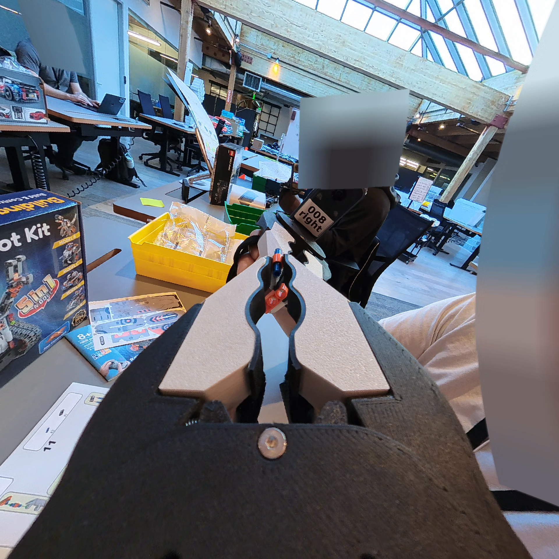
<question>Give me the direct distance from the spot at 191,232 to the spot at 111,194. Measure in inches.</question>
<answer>107.4in</answer>
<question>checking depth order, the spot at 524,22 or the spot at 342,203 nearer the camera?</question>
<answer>the spot at 342,203</answer>
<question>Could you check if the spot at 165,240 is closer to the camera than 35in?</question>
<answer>yes</answer>
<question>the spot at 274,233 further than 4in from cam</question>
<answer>yes</answer>
